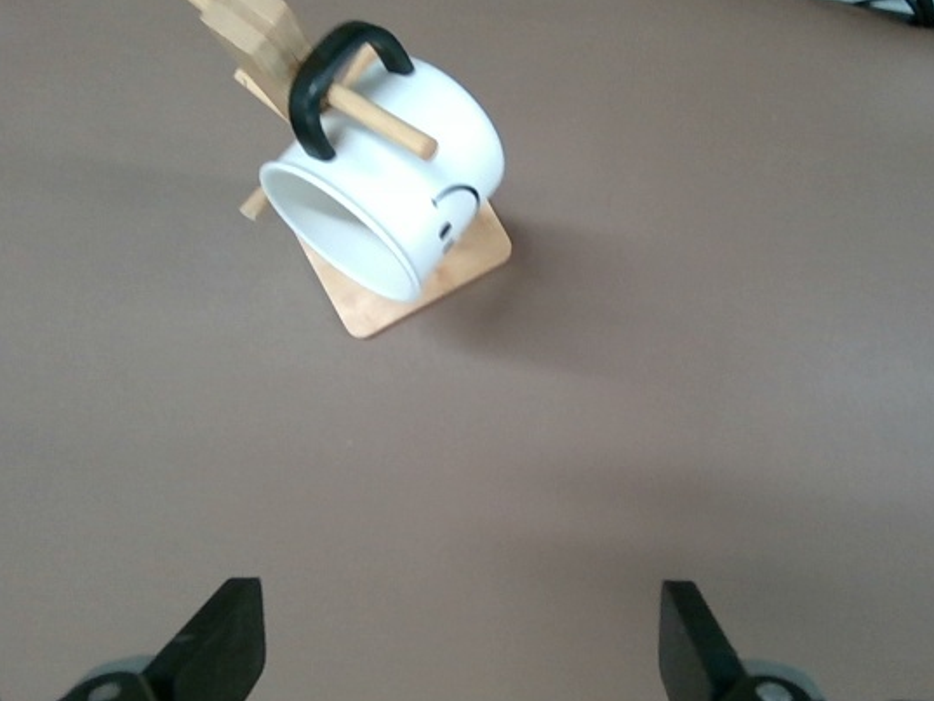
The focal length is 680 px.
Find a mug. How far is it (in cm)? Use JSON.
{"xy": [381, 211], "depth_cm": 29.6}
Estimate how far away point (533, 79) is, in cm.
59.6
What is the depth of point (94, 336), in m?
0.595
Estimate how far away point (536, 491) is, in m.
0.586
